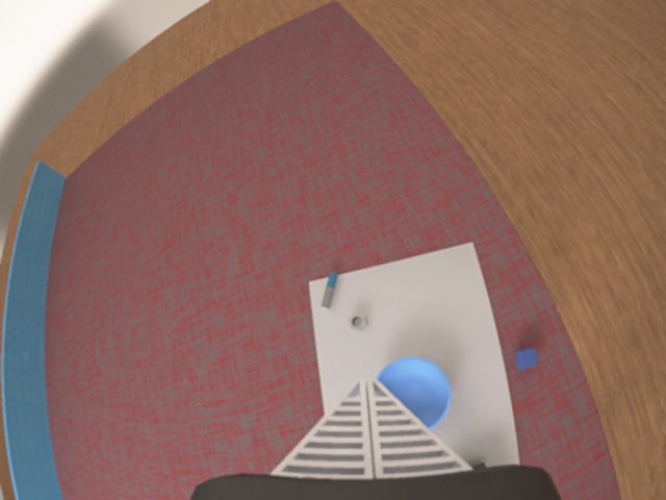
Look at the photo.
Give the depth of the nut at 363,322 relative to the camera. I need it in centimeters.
The camera is 36.8cm from the nut at 363,322.
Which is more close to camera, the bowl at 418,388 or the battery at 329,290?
The bowl is nearer.
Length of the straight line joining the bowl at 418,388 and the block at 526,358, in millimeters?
Approximately 118mm.
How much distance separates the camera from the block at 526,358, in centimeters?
Depth: 28.8cm.
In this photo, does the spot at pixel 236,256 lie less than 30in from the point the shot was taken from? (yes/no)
yes
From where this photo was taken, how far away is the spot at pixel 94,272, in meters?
0.588m or so.
